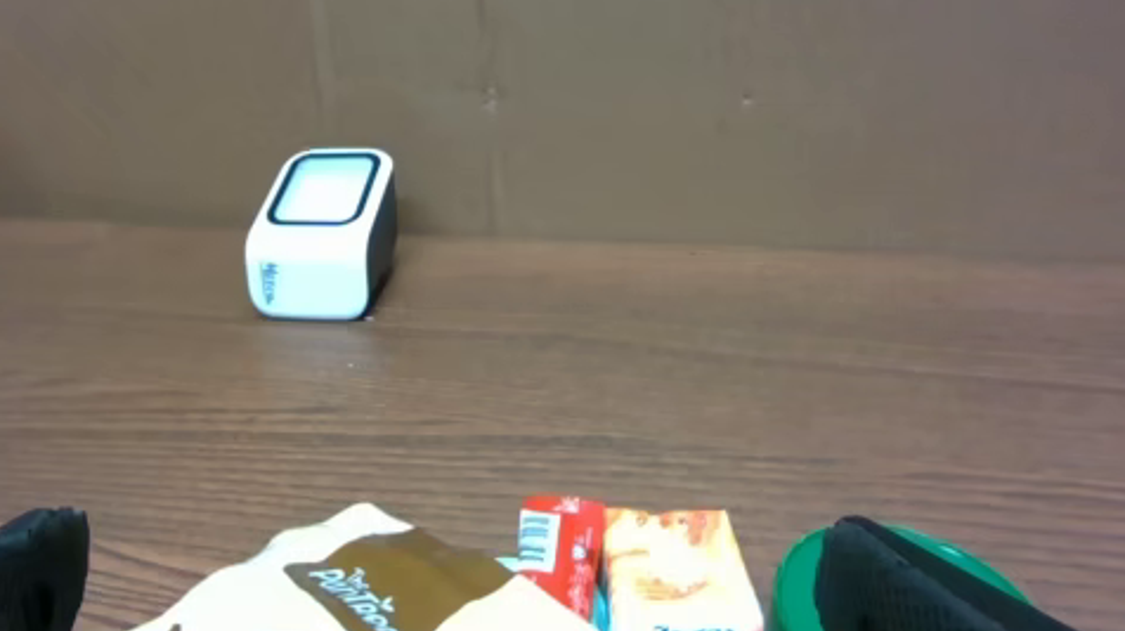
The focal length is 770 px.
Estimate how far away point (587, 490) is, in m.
0.367
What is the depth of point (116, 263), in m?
0.665
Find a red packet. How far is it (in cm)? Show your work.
Location: (563, 523)
Edge pixels: (519, 551), (598, 560)
Size in pixels = √((598 − 519)² + (560 − 551)²) = 80 px
Physical size ≈ 3.0 cm
Depth = focal length × physical size / size in pixels = 770 × 3.0 / 80 = 28.9 cm
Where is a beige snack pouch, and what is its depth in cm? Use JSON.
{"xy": [362, 615], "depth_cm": 26.9}
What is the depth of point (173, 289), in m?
0.610
